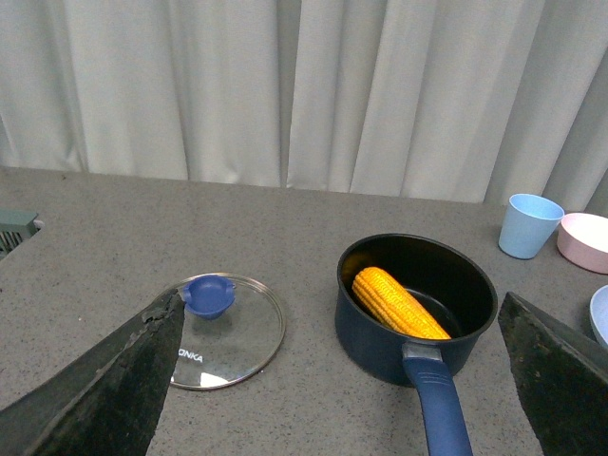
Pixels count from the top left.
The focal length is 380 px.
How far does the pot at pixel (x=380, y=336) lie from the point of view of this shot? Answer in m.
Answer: 0.34 m
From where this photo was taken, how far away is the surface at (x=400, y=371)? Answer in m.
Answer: 0.36 m
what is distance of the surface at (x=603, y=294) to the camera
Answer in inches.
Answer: 20 in
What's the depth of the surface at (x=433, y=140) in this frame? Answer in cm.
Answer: 68 cm
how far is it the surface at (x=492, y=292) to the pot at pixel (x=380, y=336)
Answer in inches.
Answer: 6 in
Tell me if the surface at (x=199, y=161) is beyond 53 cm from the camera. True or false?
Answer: true
